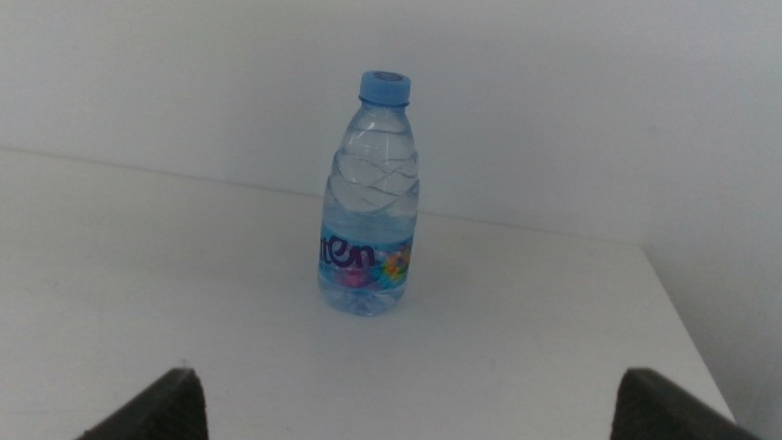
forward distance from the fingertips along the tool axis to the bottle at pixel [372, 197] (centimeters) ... 31
